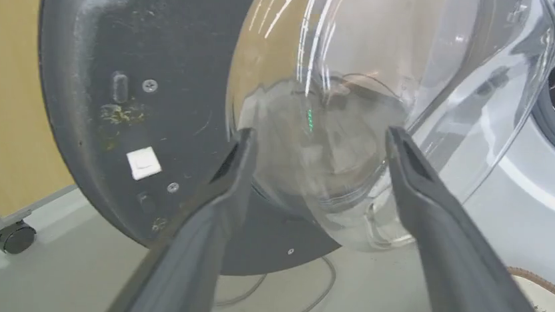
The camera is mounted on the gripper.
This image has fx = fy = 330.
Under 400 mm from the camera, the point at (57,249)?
No.

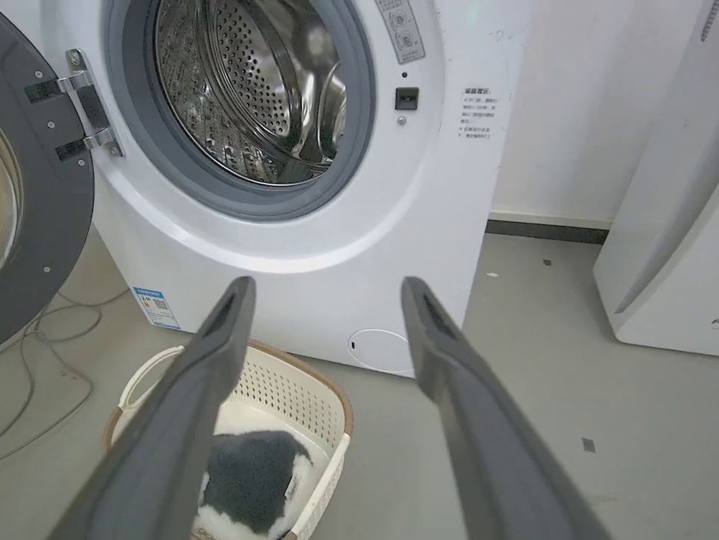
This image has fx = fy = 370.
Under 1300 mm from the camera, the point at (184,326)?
Yes.

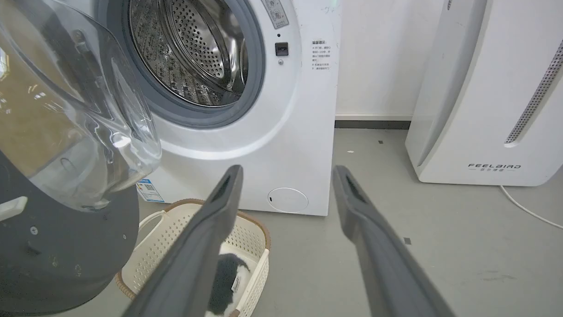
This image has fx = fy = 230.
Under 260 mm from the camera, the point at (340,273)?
No.

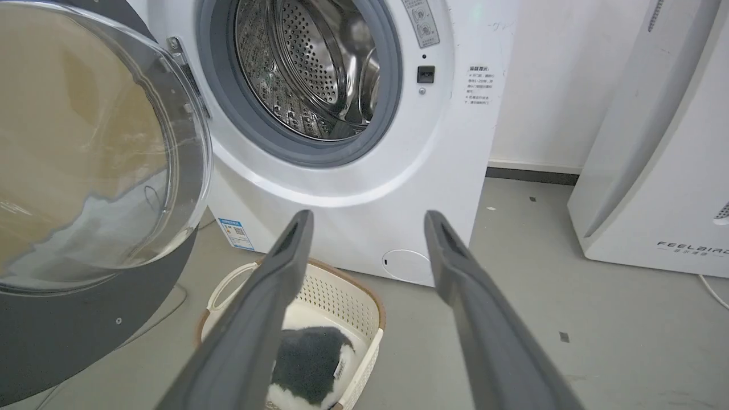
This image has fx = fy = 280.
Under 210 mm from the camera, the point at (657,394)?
No.

